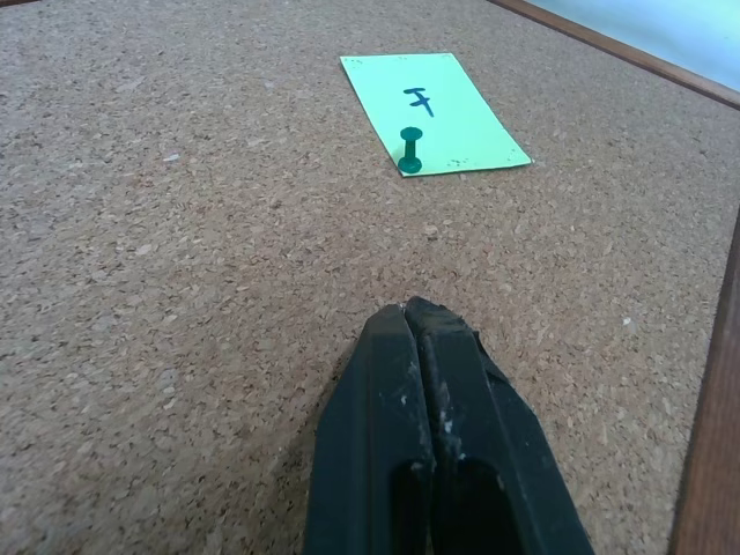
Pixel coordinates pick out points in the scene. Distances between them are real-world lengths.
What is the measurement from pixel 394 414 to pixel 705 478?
78 mm

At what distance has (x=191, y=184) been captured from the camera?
0.406 ft

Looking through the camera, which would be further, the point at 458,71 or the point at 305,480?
the point at 458,71

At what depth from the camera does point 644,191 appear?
0.163m

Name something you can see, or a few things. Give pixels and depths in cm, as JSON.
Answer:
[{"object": "green pushpin", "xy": [411, 152], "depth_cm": 14.3}]

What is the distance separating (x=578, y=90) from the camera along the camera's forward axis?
0.209 metres

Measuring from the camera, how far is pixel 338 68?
0.180 m

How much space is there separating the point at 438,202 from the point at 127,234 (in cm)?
8.5

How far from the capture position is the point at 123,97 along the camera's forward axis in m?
0.143

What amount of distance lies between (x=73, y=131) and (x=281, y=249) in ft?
0.242

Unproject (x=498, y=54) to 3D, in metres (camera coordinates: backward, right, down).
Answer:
(-0.219, 0.063, -0.110)

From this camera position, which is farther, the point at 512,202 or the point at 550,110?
the point at 550,110

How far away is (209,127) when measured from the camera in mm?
141

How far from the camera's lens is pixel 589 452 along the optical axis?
0.095 m

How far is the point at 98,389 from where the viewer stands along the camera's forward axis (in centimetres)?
8.6

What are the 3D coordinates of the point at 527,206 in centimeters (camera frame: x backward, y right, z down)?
(-14.5, 5.0, -2.3)

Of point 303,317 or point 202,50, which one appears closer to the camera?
point 303,317

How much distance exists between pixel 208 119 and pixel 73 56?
2.26 inches
